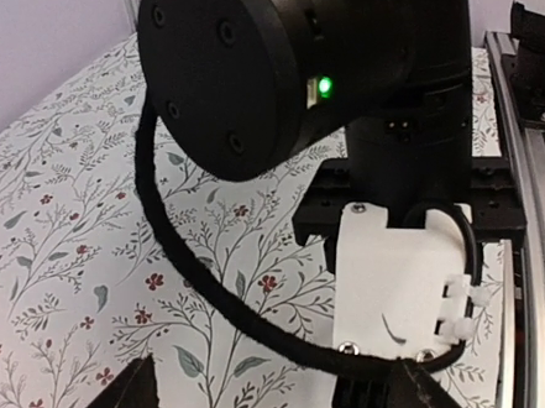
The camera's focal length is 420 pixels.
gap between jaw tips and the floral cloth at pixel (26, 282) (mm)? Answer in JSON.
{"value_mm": 348}

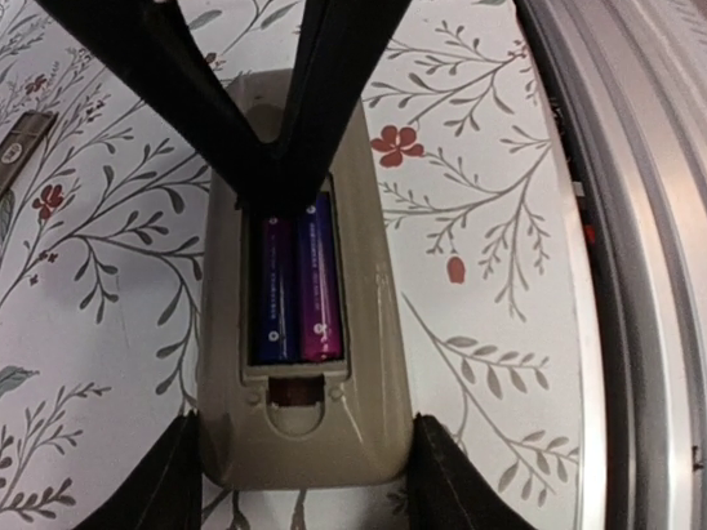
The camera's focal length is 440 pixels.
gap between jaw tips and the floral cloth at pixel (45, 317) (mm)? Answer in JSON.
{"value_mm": 91}

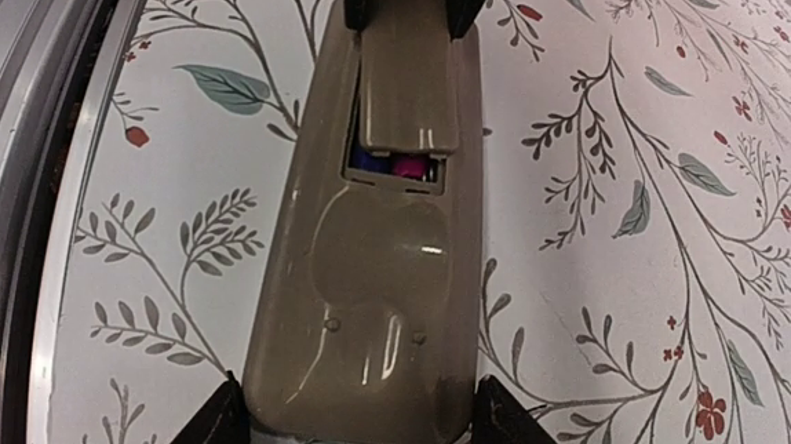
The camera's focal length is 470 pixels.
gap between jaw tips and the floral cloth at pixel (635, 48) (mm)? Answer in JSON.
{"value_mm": 181}

